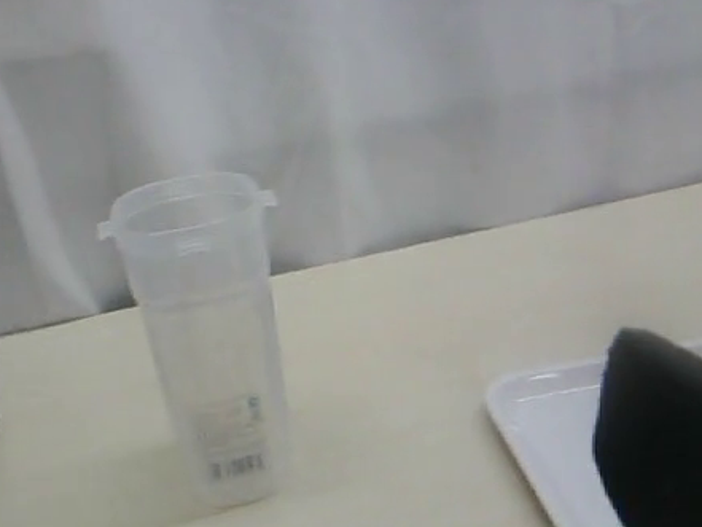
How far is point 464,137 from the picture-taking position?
0.682 metres

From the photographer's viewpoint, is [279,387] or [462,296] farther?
[462,296]

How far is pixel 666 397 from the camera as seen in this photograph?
9.0cm

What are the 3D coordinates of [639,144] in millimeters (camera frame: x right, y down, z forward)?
(263, -110, 734)

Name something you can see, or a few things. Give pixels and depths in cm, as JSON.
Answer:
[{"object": "plastic container", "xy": [204, 338], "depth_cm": 39.1}]

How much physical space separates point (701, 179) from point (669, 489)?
2.458 ft

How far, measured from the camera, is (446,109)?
0.666 m

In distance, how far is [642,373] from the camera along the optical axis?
0.094m

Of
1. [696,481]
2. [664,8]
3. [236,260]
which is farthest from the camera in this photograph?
[664,8]

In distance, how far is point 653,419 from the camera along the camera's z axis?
3.65 inches

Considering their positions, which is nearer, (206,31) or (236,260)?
(236,260)

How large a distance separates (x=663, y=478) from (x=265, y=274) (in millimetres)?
322

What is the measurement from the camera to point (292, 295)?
2.119 feet

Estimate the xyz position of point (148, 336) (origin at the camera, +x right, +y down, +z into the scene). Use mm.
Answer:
(-104, 38, 402)

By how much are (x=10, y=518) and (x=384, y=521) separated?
210mm

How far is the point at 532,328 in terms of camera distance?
1.862 ft

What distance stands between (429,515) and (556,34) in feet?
1.406

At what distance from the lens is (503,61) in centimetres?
66.4
